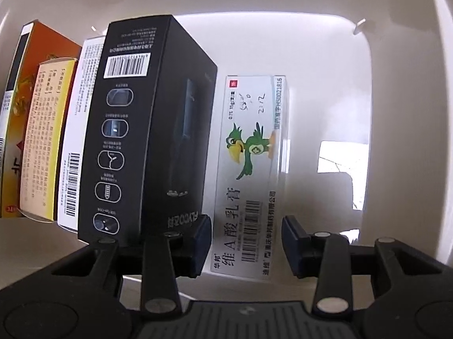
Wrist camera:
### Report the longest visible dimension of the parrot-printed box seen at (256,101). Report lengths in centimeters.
14.5 cm

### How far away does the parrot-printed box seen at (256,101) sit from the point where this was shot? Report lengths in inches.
8.2 in

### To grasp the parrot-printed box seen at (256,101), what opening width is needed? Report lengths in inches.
1.7 in

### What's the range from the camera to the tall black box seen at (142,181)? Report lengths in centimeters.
13.3 cm

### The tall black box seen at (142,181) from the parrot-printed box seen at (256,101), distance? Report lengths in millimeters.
107 mm

